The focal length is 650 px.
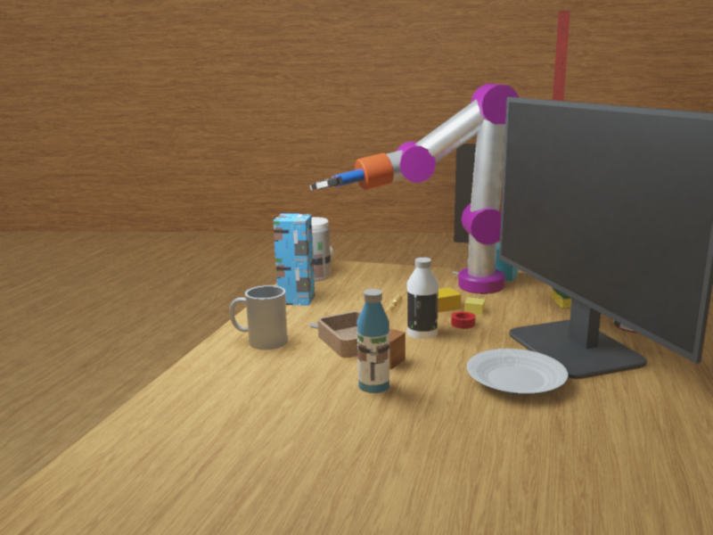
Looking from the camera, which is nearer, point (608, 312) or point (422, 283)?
point (608, 312)

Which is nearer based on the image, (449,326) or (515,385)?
(515,385)

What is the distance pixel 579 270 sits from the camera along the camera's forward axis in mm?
1174

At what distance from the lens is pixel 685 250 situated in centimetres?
93.2

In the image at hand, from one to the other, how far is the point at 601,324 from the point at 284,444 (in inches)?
29.15

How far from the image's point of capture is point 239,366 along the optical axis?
3.865 feet

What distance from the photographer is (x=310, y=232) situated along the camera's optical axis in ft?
4.808

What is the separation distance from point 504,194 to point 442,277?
320 millimetres

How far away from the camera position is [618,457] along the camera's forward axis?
2.911 ft

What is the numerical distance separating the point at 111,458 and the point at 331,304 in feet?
2.170

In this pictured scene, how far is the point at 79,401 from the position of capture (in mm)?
2349

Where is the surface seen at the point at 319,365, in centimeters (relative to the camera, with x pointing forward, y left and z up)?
(117.9, 6.7, -17.7)

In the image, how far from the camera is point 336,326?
4.332ft

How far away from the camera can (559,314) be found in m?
1.393

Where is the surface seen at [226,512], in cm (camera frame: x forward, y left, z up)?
(79.4, 15.8, -29.9)

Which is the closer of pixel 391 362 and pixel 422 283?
pixel 391 362

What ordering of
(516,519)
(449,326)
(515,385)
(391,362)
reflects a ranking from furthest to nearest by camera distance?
(449,326) > (391,362) > (515,385) > (516,519)

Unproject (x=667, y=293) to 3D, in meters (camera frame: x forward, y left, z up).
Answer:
(0.974, -0.466, -0.039)

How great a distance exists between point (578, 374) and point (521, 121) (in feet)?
1.694

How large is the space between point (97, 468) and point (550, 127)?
950 mm

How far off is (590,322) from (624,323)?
0.110 m

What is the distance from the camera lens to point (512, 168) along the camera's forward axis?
1.354m

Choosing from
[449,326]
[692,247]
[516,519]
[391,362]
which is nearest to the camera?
[516,519]
